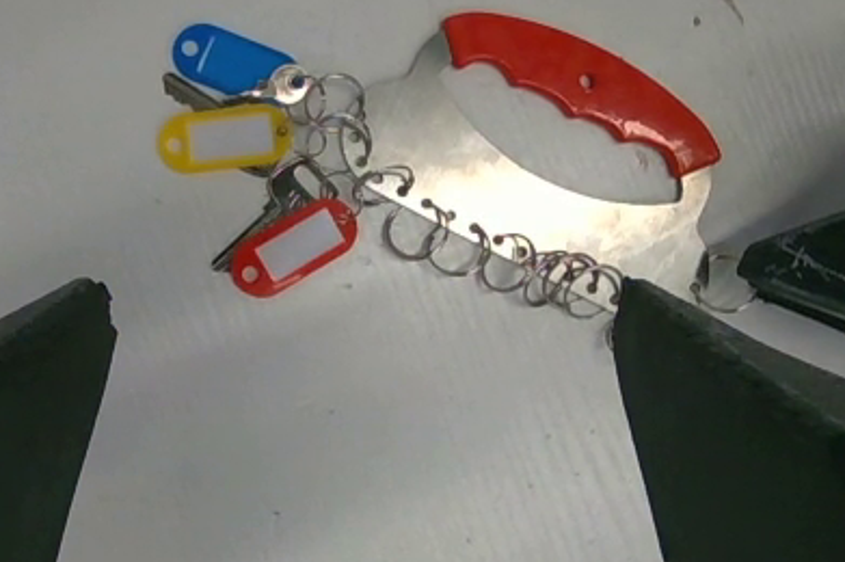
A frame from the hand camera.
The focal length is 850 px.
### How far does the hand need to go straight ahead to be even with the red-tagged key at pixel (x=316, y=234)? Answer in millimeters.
104

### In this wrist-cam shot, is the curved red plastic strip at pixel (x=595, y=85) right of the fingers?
yes

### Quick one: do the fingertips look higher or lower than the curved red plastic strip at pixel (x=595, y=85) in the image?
lower

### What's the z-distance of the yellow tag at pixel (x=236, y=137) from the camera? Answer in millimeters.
310

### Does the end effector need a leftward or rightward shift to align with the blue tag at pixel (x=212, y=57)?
left

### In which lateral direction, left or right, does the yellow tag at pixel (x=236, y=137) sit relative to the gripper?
left

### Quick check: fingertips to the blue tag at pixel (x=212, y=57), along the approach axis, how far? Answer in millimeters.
154

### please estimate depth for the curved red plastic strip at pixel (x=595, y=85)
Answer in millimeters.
323

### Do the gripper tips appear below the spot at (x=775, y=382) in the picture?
no

